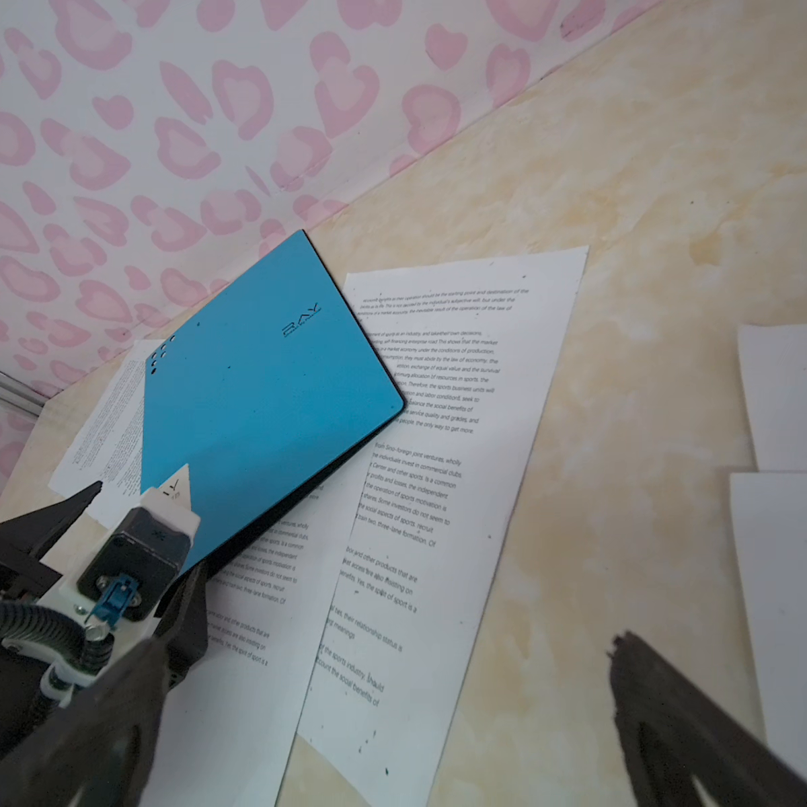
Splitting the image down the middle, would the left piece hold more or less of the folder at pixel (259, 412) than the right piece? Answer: more
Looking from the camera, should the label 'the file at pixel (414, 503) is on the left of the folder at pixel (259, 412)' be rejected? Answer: yes
